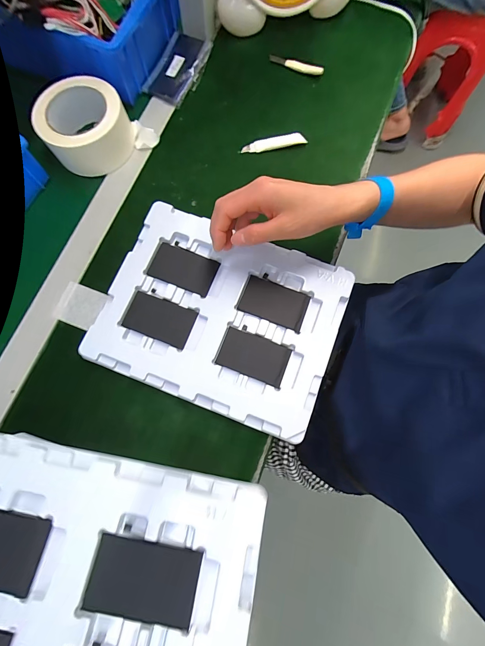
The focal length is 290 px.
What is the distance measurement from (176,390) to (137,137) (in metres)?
0.36

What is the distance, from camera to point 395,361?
0.24 m

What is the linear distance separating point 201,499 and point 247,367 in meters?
0.14

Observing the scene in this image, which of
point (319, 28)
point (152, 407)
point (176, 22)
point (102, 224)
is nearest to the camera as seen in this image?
point (152, 407)

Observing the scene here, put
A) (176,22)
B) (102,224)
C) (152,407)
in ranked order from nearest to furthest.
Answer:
(152,407) < (102,224) < (176,22)

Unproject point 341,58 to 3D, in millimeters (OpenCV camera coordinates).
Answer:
(156, -419, 456)

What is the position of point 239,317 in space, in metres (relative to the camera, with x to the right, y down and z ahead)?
(-0.004, -0.007, 0.352)

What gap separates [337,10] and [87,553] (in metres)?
0.79

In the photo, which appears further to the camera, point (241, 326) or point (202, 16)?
point (202, 16)

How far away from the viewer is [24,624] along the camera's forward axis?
20.8 centimetres

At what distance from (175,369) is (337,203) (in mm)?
246

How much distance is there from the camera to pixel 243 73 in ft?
1.45

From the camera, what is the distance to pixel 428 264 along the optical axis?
1.531 ft

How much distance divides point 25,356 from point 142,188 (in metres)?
0.26

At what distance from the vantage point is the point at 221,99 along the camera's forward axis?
431mm

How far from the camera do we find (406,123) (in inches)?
48.34

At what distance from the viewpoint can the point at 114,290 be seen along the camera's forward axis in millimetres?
355

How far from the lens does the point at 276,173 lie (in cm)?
41.9

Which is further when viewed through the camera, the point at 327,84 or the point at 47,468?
the point at 327,84

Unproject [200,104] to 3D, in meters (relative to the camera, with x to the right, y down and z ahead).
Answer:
(-0.062, -0.324, 0.428)

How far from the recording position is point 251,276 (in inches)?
14.26

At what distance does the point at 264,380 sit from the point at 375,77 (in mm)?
510

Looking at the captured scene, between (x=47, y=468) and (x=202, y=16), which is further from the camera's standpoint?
(x=202, y=16)
